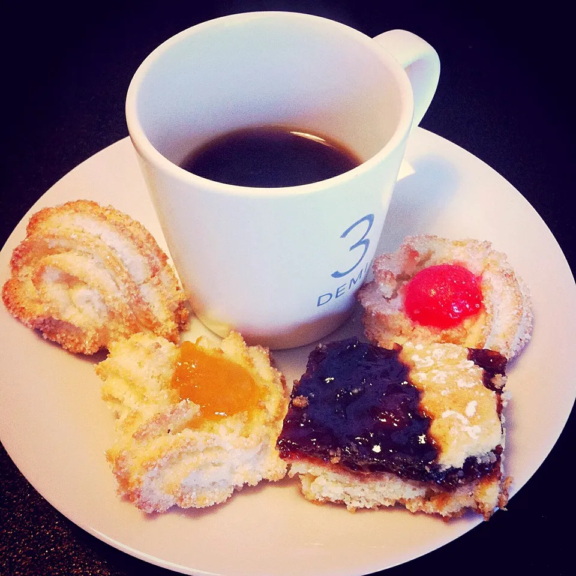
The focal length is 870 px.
Who's closer to the camera, the rim of coffee cup or the cookie with red cherry at (447, 297)?
the rim of coffee cup
which one closer to camera, the almond cookie at (191, 419) or pixel (261, 95)?
the almond cookie at (191, 419)
Say how far the rim of coffee cup at (262, 191) is from the cookie with red cherry at (447, 297). Roughly is fine.
6 centimetres
Of the red glazed cherry at (443, 296) and pixel (122, 165), which lies nearer to the camera?
the red glazed cherry at (443, 296)
I'd like the distance from the camera to pixel (367, 411). Roughly is fine.
20 centimetres
